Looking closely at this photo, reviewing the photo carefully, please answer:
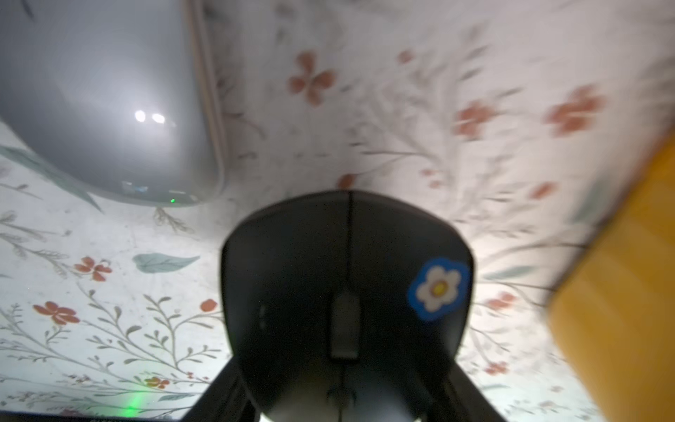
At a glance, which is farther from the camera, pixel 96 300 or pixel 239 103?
pixel 96 300

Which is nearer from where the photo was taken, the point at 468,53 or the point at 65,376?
the point at 468,53

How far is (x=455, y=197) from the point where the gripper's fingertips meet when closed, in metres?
0.075

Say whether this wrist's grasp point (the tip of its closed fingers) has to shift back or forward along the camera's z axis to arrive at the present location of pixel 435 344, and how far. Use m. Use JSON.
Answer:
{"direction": "back", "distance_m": 0.037}

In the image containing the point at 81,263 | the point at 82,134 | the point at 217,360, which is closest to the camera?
the point at 82,134

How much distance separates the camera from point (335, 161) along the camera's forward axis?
8.9 centimetres

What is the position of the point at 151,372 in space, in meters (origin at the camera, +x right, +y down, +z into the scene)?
(-0.126, 0.103, 0.161)

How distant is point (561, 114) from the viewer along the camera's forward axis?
8.3 centimetres

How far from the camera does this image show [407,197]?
0.321ft

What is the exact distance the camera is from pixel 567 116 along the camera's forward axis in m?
0.084

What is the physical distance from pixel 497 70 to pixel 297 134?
0.068 m

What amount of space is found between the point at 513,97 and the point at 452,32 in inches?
1.20

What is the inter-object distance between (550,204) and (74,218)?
20.2 cm

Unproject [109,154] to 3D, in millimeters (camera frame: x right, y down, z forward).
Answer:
(-66, -15, 69)

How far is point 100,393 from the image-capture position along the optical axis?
0.571 feet

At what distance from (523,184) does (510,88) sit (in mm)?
38

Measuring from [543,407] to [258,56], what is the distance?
1.017ft

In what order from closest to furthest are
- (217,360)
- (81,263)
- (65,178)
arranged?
(65,178) < (81,263) < (217,360)

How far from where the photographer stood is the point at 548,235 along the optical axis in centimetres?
11.0

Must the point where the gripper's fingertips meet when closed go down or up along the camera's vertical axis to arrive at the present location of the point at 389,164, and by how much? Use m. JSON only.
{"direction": "up", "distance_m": 0.067}

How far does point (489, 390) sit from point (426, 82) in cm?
22.0

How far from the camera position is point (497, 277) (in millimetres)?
123

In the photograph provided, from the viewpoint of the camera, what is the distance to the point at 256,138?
0.275 ft

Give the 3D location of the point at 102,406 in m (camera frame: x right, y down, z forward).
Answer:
(-0.182, 0.143, 0.184)

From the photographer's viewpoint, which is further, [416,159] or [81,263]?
[81,263]

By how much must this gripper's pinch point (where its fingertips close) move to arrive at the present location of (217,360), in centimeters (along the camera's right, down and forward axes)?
(-7.8, 4.2, 6.0)

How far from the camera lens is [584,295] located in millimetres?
113
